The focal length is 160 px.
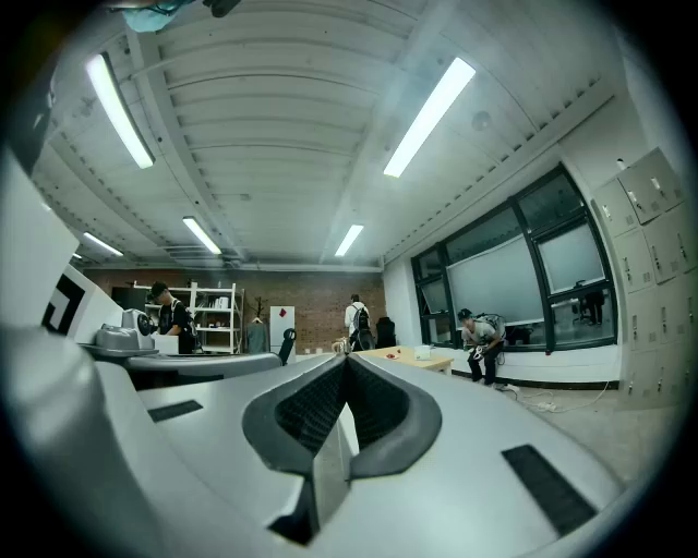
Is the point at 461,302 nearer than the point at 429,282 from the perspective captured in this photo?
Yes

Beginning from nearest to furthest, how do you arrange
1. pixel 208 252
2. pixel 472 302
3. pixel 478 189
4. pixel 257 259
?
1. pixel 478 189
2. pixel 472 302
3. pixel 208 252
4. pixel 257 259

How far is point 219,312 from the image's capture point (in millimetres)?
3244

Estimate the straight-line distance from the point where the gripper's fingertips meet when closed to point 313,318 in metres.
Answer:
4.058

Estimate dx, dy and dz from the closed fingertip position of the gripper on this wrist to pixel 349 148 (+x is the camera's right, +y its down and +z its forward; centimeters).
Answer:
(0.7, -138.4, 137.6)

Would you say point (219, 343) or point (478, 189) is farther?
point (219, 343)

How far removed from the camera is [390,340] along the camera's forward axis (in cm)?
391.1

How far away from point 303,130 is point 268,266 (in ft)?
10.148

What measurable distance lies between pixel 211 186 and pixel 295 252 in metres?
2.394

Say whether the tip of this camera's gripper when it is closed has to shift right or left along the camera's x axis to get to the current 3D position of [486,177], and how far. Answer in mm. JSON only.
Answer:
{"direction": "right", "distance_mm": 1934}

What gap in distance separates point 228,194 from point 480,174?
137.57 inches

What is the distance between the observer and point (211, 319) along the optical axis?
3098mm

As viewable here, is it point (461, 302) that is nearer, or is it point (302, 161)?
point (302, 161)

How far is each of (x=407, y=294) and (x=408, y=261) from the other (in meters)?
0.841

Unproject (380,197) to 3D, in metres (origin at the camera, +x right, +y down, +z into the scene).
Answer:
(0.448, -1.138, 2.266)

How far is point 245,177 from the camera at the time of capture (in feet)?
5.371

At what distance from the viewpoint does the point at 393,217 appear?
2778 mm

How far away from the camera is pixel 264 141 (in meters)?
1.252

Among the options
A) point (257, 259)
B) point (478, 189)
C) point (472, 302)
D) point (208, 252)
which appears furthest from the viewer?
point (257, 259)

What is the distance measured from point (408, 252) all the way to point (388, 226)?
0.931m

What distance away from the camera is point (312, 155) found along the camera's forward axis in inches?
59.77

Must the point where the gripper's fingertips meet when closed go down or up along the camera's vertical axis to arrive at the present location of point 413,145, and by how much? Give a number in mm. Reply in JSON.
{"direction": "up", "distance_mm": 1140}

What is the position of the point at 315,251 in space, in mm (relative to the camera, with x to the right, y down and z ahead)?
(-814, -581, 3900)

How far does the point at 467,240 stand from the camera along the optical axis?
255.5 centimetres

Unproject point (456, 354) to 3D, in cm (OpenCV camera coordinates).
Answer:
(190.6, 142.1, 247.1)

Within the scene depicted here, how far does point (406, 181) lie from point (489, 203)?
133.0cm

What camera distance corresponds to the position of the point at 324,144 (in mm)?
1405
